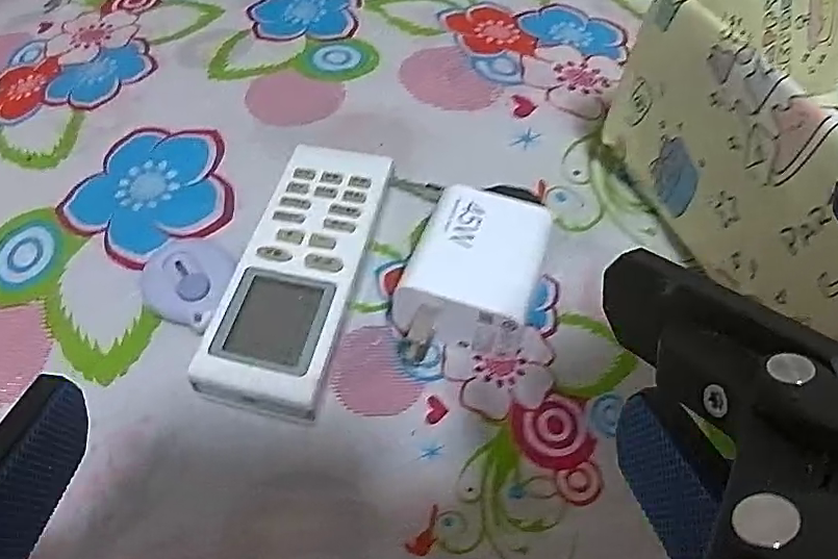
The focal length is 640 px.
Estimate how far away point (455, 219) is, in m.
0.236
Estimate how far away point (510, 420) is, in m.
0.204
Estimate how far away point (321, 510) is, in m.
0.184
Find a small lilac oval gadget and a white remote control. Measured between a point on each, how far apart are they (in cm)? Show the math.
Small lilac oval gadget: at (186, 277), depth ≈ 24.0 cm
White remote control: at (268, 342), depth ≈ 20.9 cm
Offset across the image ≈ 4.0 cm
Depth offset = 24.0 - 20.9 = 3.1 cm
Straight-line distance = √(offset across the image² + depth offset²) = √(4.0² + 3.1²) = 5.1 cm
